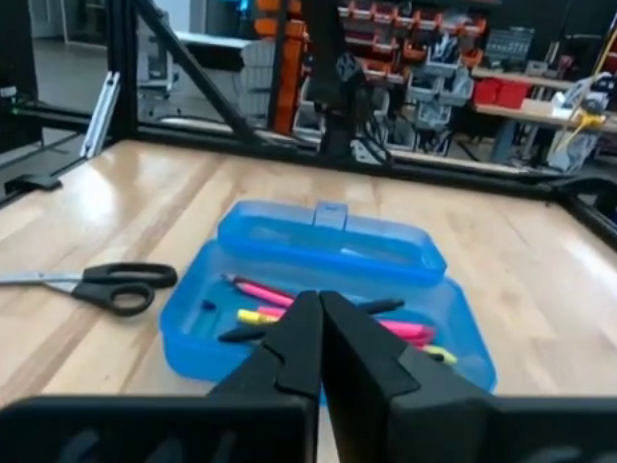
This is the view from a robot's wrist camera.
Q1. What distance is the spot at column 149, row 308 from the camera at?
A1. About 33.5 cm.

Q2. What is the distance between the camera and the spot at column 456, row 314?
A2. About 35.3 cm.

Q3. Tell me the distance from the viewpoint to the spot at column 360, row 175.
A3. About 69.1 cm.

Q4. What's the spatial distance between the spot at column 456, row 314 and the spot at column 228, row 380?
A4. About 32.1 cm.

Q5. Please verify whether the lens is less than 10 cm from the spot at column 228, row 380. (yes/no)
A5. Yes.

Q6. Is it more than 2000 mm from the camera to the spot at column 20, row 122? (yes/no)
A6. No.

